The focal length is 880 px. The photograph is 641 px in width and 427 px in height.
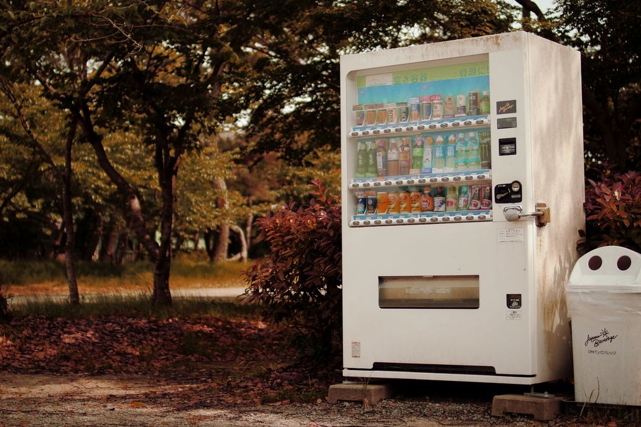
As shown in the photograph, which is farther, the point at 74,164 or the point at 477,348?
the point at 74,164

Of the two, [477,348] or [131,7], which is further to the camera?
[131,7]

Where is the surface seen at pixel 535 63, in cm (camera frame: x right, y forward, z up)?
(179, 733, 125)

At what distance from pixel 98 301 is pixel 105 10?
6.50 meters

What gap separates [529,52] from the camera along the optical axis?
23.8 ft

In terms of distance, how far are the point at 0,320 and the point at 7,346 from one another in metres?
0.96

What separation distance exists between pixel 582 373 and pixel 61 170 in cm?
2069

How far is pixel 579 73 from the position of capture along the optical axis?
811 centimetres

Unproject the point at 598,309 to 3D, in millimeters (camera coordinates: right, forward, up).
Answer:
(2086, 6658, -717)

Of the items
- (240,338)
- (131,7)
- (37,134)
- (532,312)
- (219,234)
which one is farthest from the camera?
(219,234)

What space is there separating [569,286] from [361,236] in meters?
1.89

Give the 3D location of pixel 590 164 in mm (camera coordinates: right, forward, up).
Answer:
(4600, 15063, 834)

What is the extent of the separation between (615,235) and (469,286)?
1.32 m

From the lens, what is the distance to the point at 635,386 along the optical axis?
21.4ft

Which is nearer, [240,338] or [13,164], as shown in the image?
[240,338]

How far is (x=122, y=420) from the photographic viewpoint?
683cm

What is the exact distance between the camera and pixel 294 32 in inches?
677

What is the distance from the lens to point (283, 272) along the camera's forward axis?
29.7 ft

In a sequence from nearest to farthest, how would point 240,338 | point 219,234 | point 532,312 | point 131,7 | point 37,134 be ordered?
point 532,312, point 131,7, point 240,338, point 37,134, point 219,234

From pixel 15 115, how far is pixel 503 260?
1936 centimetres

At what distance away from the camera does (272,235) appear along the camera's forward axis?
935 cm

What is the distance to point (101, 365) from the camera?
10903 millimetres

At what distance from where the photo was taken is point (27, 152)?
2455 cm
